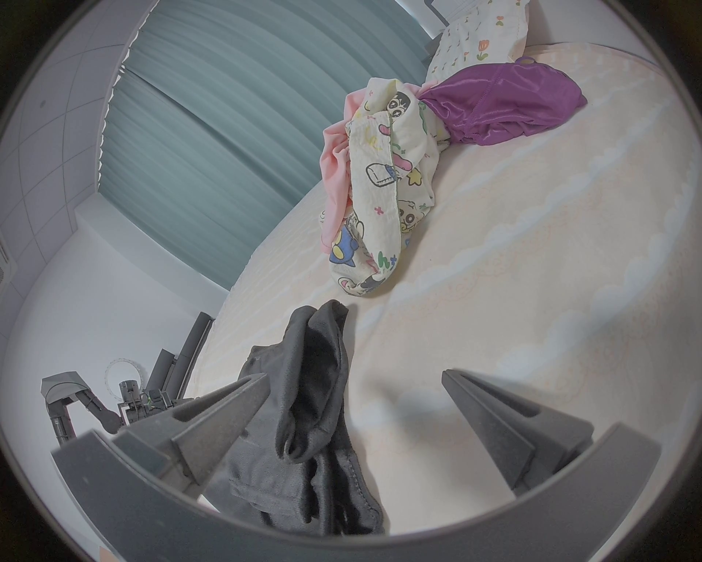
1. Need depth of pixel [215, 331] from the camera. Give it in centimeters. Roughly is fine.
83 centimeters
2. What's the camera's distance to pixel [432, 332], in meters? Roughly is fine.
0.11 meters
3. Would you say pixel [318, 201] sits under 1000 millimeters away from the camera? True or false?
true
